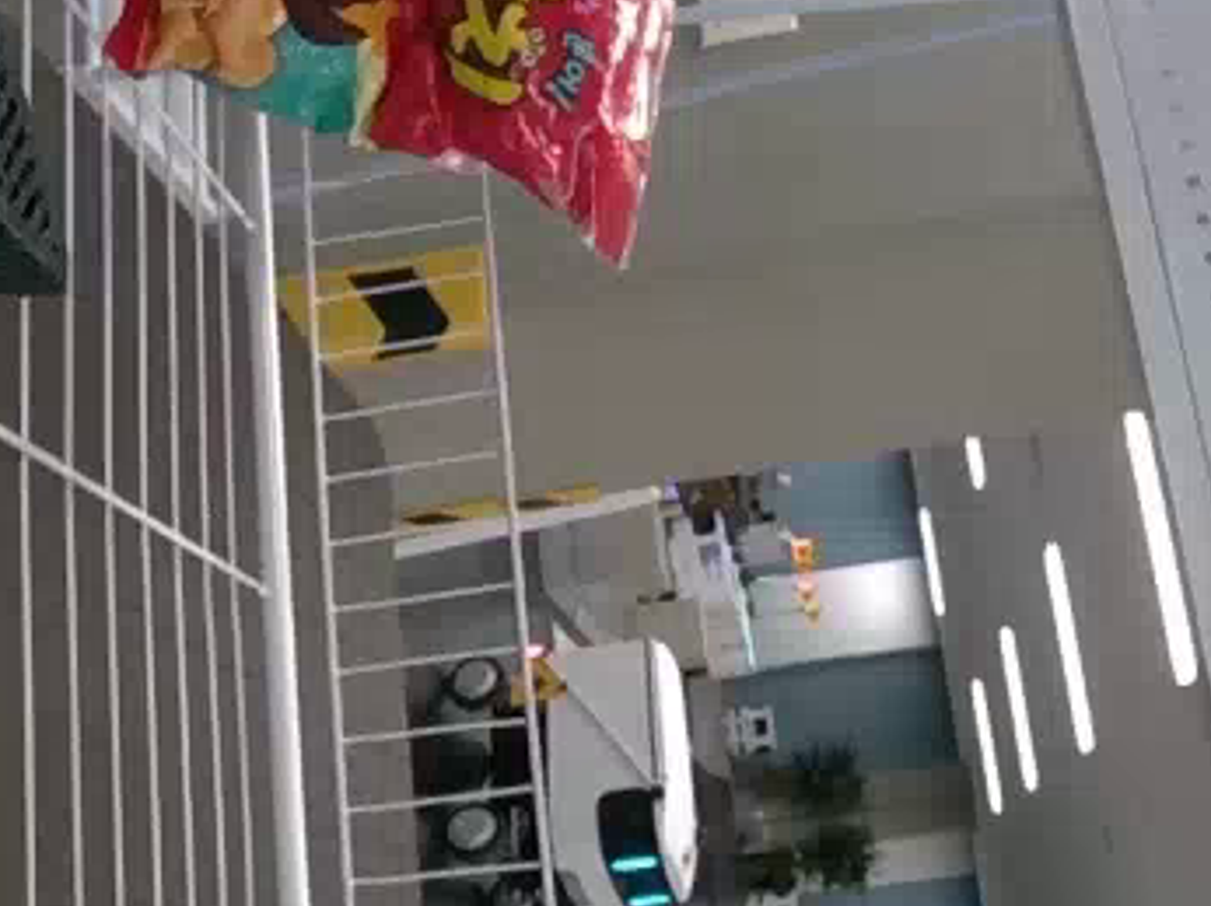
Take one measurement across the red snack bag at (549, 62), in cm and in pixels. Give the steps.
True size ≈ 10.7 cm
Endpoints: (388, 40), (659, 77)
Size in pixels = √((659 − 388)² + (77 − 40)²) = 274 px
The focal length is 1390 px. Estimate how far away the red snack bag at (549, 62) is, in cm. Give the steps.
Distance = focal length × true size / size in pixels = 1390 × 10.7 / 274 = 54.3 cm
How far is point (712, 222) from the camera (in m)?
1.666
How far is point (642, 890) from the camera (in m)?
4.096
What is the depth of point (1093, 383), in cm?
215.0
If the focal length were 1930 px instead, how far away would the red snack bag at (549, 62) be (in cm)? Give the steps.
Distance = focal length × true size / size in pixels = 1930 × 10.7 / 274 = 75.4 cm
